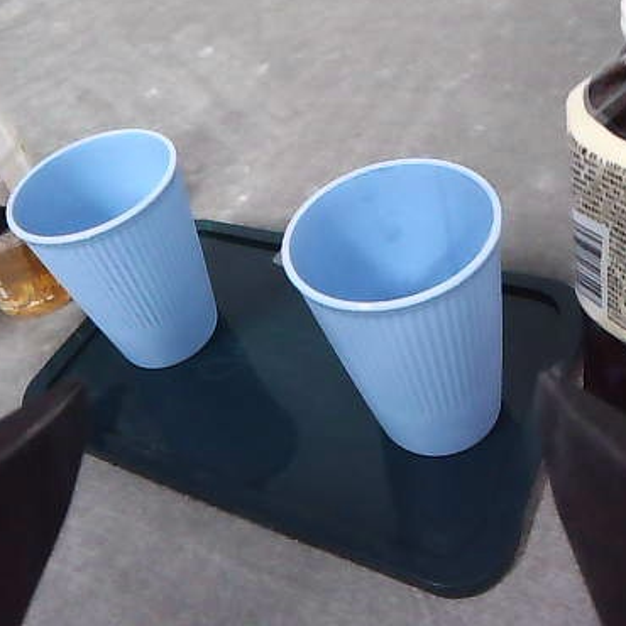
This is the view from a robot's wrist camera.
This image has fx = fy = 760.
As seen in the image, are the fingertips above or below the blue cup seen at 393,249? In the image, the fingertips are below the blue cup seen at 393,249.
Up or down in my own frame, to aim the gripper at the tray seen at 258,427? You'd move down.
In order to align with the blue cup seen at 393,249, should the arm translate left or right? Right, no doubt.
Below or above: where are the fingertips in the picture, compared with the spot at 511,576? In the picture, the fingertips are above the spot at 511,576.
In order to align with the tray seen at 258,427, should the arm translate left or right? Left, no doubt.
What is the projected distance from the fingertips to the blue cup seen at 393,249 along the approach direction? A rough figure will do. Around 20 cm forward.
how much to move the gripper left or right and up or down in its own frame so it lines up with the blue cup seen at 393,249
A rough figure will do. Go 4 cm right and 6 cm down.
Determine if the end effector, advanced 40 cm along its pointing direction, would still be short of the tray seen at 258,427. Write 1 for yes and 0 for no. 0
